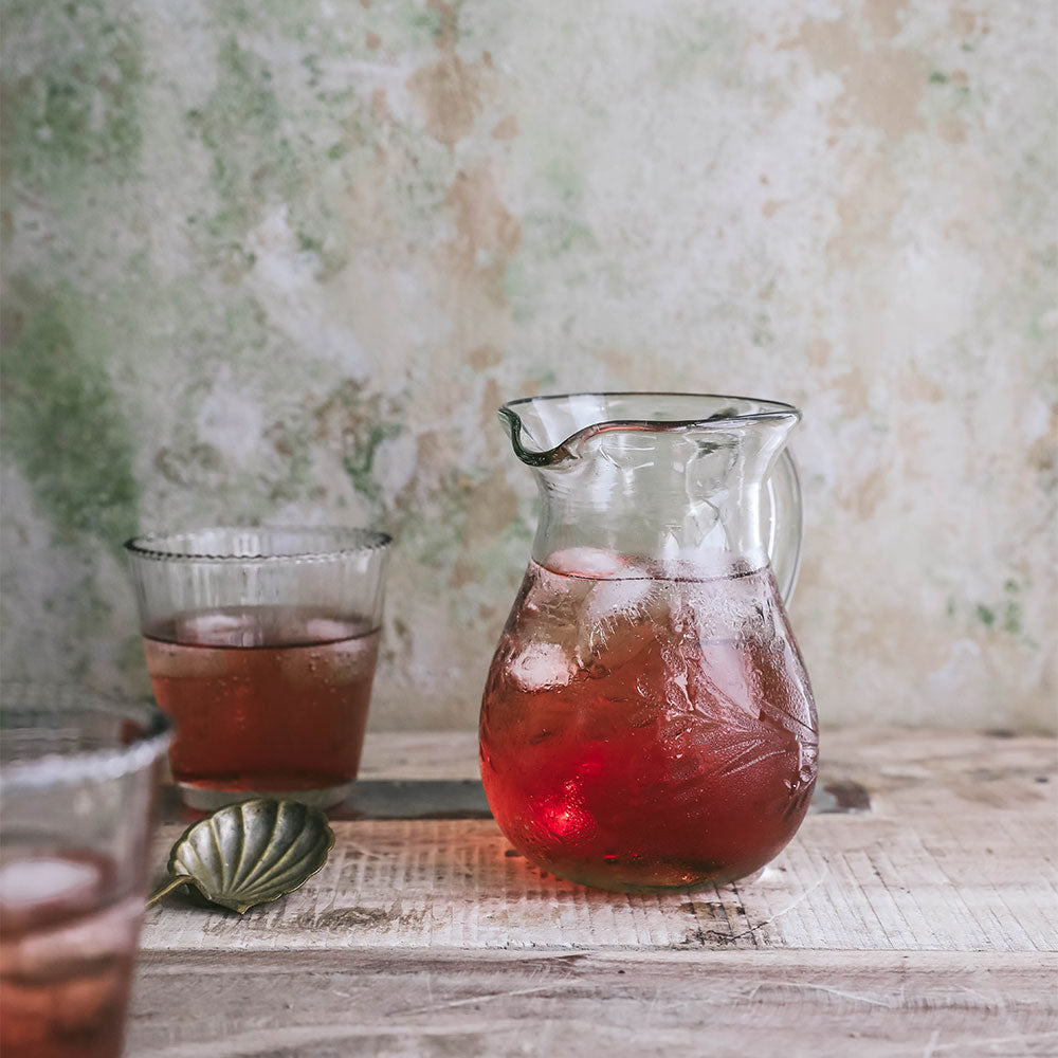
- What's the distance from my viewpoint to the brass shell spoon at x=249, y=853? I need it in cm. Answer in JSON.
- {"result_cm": 63.9}
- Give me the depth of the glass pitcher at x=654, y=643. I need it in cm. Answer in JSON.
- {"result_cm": 60.7}
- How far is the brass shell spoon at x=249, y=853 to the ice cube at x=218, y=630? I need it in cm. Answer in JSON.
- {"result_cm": 9.4}
